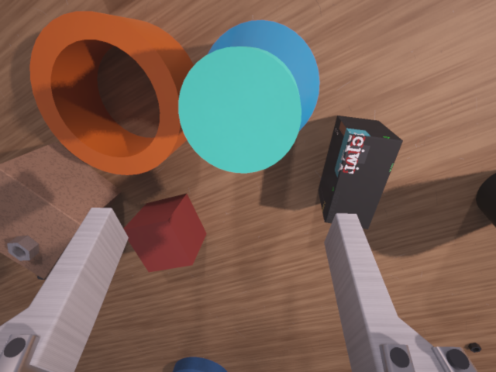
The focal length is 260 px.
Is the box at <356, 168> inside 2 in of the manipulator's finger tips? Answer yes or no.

No.

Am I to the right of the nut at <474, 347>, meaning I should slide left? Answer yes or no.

No.

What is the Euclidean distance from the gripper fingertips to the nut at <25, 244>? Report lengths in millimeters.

215 mm.

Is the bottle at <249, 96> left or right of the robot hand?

Right.

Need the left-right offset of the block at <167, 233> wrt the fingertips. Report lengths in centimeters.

6.1 cm left.

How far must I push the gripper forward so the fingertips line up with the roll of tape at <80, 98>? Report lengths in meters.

0.122 m.

